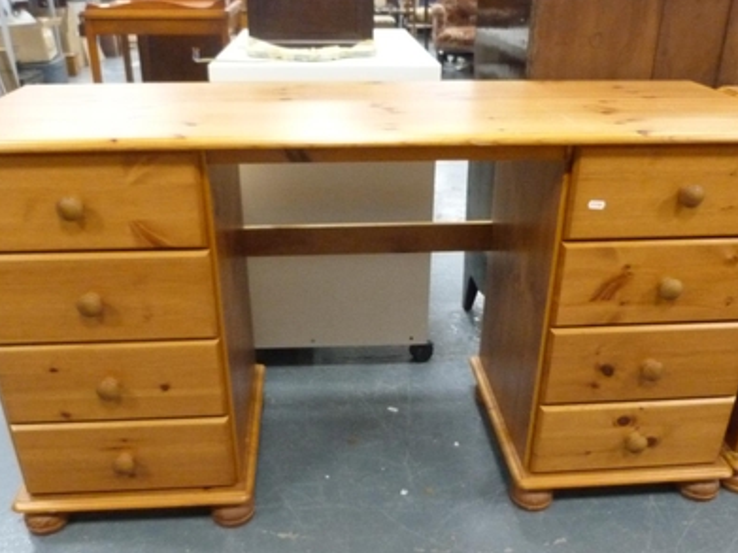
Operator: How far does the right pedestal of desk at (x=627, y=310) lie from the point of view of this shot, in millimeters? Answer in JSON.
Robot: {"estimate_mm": 1674}
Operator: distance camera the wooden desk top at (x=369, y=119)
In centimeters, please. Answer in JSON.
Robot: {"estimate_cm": 160.4}
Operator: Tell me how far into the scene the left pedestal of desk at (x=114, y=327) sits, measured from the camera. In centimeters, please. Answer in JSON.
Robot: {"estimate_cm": 161.4}
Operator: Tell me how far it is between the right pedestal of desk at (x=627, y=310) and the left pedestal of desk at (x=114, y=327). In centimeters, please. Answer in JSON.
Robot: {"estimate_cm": 93.5}
